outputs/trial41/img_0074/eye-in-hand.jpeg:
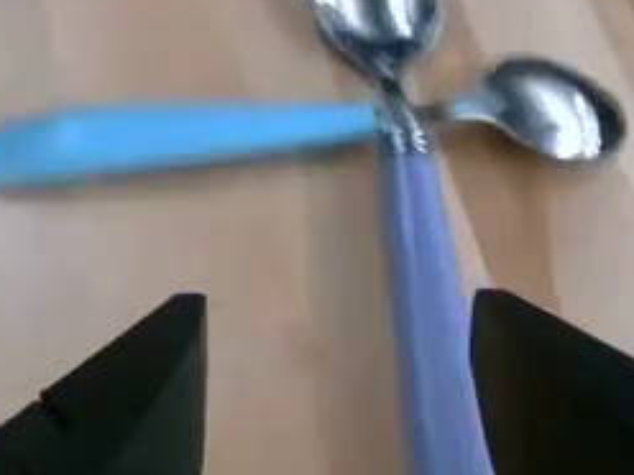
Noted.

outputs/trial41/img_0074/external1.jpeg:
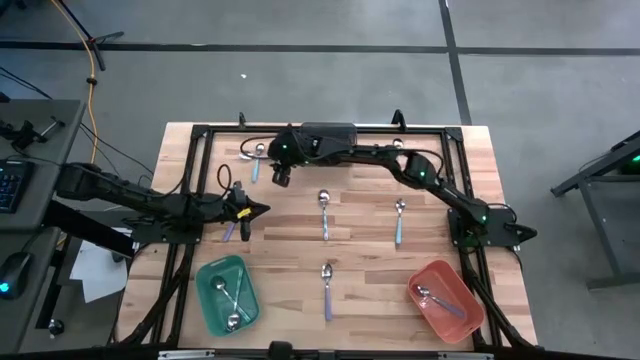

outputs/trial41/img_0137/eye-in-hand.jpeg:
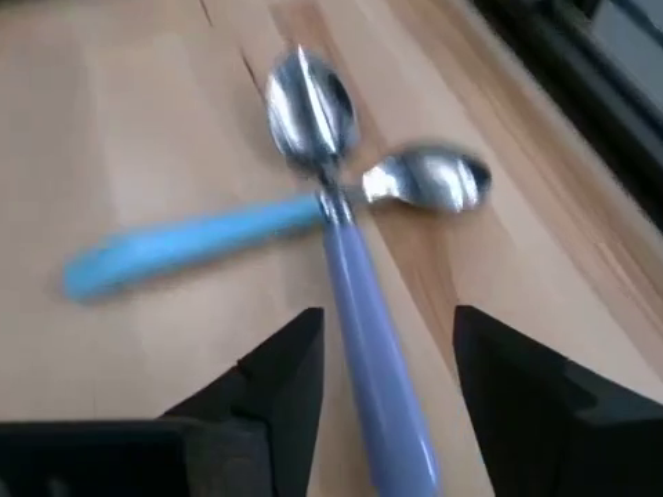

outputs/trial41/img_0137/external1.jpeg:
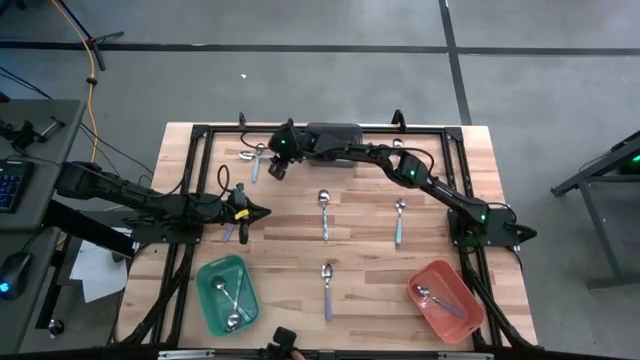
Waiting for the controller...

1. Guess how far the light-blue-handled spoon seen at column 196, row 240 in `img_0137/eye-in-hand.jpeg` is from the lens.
15.1 centimetres.
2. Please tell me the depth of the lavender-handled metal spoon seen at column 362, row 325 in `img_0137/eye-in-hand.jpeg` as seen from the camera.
13.4 centimetres.
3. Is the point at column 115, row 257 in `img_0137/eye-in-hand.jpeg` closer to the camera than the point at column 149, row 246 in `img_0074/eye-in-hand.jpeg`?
Yes.
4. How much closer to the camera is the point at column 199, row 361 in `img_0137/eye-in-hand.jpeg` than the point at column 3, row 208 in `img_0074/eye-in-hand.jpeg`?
3.3 centimetres.
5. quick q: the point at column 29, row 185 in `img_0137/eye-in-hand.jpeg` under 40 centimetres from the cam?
Yes.
